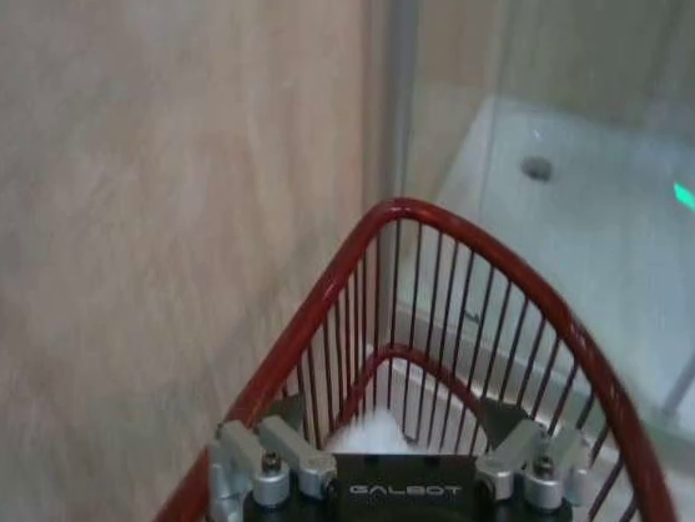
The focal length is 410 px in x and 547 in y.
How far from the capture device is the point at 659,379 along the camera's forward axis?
425 mm

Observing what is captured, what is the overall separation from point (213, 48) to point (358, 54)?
0.180 meters

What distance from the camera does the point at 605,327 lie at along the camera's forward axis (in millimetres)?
430

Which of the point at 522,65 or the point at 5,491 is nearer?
the point at 5,491

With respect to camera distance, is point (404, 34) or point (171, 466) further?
point (404, 34)

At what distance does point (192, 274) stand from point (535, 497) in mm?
226

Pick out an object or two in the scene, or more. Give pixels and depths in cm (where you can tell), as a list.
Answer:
- towel (373, 436)
- hamper (403, 211): 34.4 cm

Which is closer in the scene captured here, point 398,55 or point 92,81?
point 92,81

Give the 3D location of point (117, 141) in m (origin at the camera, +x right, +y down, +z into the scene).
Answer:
(-0.113, -0.044, 0.207)

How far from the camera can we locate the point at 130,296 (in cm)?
23.4

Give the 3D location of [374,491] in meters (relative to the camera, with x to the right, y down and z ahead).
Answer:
(0.009, 0.054, 0.125)

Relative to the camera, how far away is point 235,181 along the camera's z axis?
0.287 metres

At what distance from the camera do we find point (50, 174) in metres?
0.185

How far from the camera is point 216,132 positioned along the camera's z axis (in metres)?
0.263

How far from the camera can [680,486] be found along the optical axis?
44.8 centimetres

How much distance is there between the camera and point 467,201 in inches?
17.72

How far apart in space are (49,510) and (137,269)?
0.341 ft

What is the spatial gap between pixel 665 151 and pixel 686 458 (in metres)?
0.295
